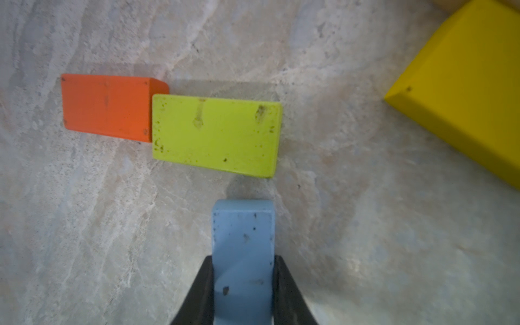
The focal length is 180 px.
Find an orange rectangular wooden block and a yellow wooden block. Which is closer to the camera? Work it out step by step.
Orange rectangular wooden block: pixel (107, 105), depth ≈ 9.7 cm
Yellow wooden block: pixel (461, 84), depth ≈ 6.1 cm
Comparison: 6.1 < 9.7
Closer: yellow wooden block
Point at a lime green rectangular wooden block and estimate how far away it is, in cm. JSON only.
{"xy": [216, 135], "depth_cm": 8.5}
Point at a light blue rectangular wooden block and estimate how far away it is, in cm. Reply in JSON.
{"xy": [243, 231], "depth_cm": 8.1}
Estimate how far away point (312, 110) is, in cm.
8.6
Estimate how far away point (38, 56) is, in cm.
12.5
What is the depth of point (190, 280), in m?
0.119
